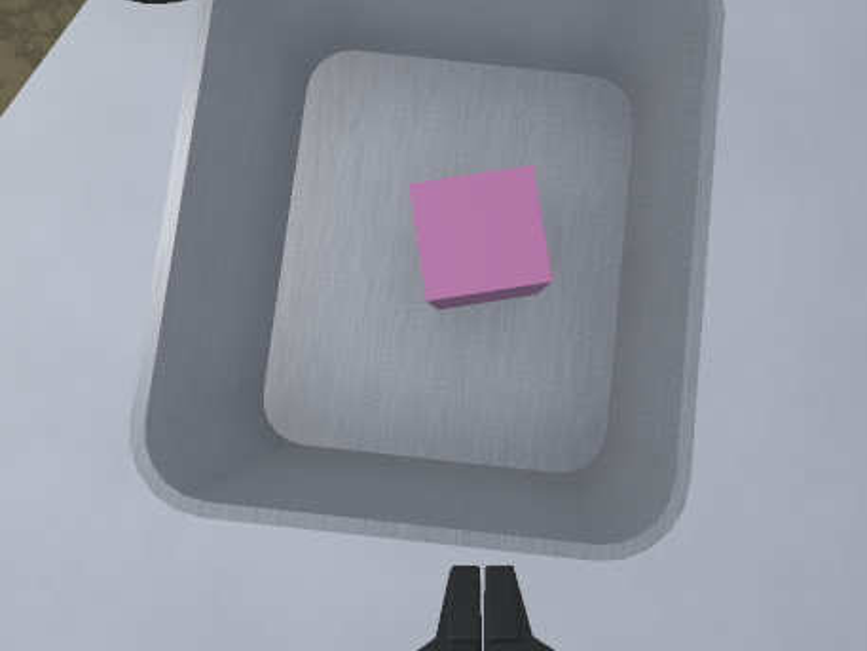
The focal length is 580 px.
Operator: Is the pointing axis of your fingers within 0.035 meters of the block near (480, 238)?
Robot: No.
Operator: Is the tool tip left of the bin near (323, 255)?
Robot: No.
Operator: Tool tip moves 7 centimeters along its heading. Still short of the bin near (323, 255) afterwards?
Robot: Yes.
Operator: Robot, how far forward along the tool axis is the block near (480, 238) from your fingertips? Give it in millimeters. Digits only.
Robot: 87
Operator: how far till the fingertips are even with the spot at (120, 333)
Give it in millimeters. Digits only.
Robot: 133
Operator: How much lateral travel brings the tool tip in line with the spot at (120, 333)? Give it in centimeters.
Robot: left 14.7
